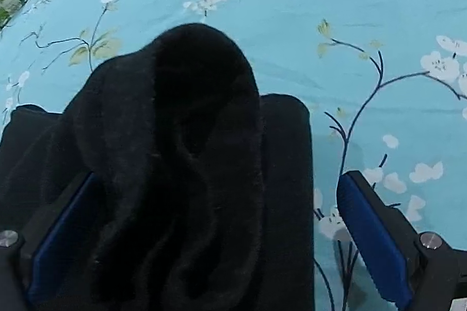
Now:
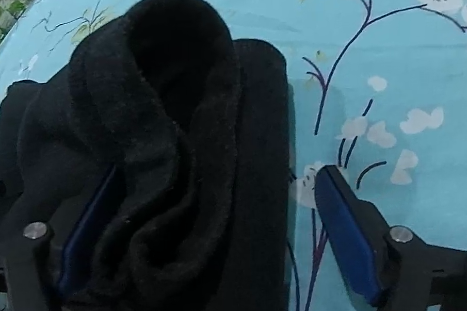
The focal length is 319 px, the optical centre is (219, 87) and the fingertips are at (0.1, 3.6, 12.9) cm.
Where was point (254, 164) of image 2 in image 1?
[284, 201]
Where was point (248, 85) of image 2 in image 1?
[274, 129]
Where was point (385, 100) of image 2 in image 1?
[397, 155]
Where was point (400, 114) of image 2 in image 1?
[409, 166]
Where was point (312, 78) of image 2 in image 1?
[335, 132]
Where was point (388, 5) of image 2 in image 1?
[397, 70]
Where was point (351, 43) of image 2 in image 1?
[367, 103]
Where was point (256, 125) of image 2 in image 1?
[284, 166]
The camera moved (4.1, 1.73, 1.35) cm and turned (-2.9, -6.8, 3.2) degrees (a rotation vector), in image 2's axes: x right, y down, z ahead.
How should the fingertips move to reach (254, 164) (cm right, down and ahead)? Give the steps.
Same point in image 1: (284, 201)
Lens distortion: too large to triangulate
Depth ≈ 11.5 cm
Right of the camera = (x - centre x) * depth / focal length = (254 - 219) * 11.5 / 319 = 1.3 cm
Down from the camera = (y - centre y) * depth / focal length = (164 - 87) * 11.5 / 319 = 2.8 cm
From the fingertips = (right, down, depth) - fingertips = (1.3, 2.8, 11.5) - (0.1, 3.6, 12.9) = (1.2, -0.8, -1.4) cm
Would closing now pinch that exact spot? maybe
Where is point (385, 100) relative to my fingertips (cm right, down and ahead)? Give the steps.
Same point in image 1: (397, 155)
Lens distortion: too large to triangulate
Depth ≈ 11.9 cm
Right of the camera ≈ 6.9 cm
Down from the camera ≈ 0.6 cm
From the fingertips = (right, down, depth) - fingertips = (6.9, 0.6, 11.9) - (0.1, 3.6, 12.9) = (6.8, -3.0, -1.0) cm
Would closing now pinch that exact spot? no
